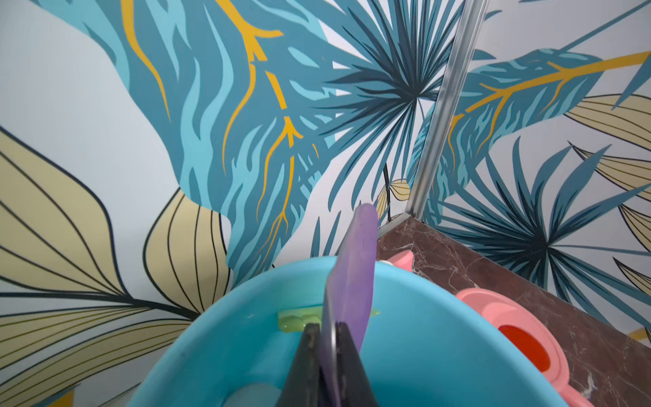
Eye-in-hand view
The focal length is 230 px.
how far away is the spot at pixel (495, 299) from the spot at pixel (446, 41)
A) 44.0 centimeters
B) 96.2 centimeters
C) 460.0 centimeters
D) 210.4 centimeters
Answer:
A
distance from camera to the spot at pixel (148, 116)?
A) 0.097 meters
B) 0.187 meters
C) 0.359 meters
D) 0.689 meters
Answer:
B
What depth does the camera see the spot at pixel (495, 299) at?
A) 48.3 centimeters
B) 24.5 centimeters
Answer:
B
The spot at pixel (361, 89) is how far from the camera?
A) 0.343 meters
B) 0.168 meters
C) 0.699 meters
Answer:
A
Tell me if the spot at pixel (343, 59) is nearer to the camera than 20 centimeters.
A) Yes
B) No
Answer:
B
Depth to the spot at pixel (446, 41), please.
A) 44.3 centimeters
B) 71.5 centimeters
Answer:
A
